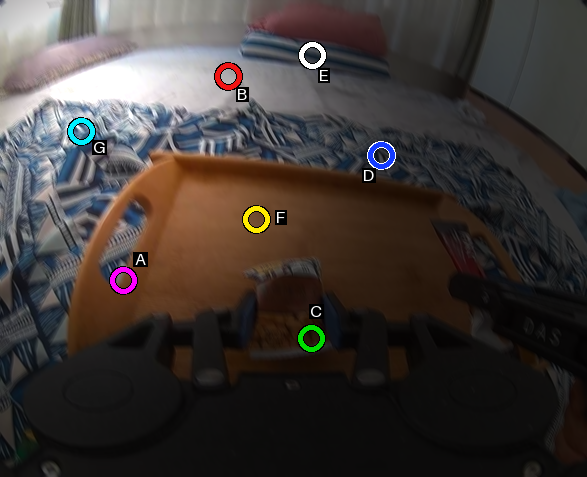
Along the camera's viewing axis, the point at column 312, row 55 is 92.0 cm out.
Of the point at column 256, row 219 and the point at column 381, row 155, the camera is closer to the point at column 256, row 219.
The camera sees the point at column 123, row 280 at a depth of 15.3 cm.
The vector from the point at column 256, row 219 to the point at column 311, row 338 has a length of 11.9 cm.
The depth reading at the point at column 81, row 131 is 32.6 cm.
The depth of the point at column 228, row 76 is 63.8 cm.
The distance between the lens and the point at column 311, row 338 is 14.7 cm.
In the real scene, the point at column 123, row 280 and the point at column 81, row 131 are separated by 34.8 cm, point to point.
